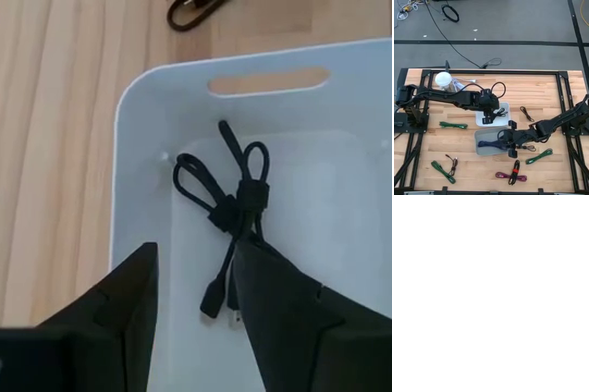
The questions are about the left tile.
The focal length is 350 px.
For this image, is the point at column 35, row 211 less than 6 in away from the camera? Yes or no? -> No
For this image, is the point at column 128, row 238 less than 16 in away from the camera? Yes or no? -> Yes
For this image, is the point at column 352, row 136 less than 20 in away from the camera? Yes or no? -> Yes
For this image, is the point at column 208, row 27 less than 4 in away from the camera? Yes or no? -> No
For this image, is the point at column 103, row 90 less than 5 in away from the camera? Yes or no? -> No
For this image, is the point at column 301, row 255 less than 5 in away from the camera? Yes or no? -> No
